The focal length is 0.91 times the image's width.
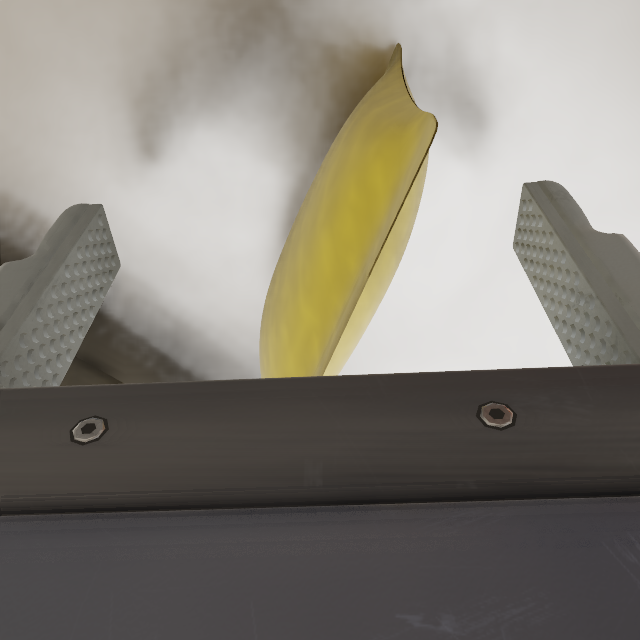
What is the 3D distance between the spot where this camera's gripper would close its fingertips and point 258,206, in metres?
0.039

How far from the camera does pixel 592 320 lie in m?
0.113

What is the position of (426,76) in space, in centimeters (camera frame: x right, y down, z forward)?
(3.1, -7.0, 16.9)

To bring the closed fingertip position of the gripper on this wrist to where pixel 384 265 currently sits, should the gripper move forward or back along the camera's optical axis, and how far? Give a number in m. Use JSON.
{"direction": "back", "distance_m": 0.020}

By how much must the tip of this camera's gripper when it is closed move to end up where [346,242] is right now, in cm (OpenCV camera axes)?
(0.8, 0.8, -2.6)

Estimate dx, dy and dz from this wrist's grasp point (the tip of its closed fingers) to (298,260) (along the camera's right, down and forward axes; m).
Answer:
(-0.003, 0.011, -0.011)

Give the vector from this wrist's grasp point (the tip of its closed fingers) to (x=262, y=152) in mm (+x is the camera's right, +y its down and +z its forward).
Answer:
(-16, -26, 21)

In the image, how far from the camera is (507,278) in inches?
8.31

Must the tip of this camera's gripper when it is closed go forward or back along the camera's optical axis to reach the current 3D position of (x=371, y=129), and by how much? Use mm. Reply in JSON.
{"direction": "back", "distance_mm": 31}

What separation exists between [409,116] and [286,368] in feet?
0.241

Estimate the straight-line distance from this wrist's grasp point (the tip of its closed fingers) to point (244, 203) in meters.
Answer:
0.041

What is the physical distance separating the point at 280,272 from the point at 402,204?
0.053 metres

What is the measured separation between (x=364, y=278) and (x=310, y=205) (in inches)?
1.17

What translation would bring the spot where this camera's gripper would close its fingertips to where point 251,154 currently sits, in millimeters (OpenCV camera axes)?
(-19, -26, 22)

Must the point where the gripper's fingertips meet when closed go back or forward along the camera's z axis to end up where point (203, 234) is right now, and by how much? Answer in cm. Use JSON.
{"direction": "forward", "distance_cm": 3.9}

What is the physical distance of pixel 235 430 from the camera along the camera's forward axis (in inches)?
2.84

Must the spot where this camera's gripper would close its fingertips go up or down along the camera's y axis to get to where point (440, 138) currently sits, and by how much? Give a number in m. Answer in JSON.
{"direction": "up", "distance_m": 0.030}

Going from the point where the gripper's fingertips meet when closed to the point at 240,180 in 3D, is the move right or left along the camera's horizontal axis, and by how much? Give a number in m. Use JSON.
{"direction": "left", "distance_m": 0.023}

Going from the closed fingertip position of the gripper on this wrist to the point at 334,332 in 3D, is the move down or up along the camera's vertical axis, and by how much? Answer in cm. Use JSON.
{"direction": "down", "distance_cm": 2.9}

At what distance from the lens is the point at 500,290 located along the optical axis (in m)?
0.214
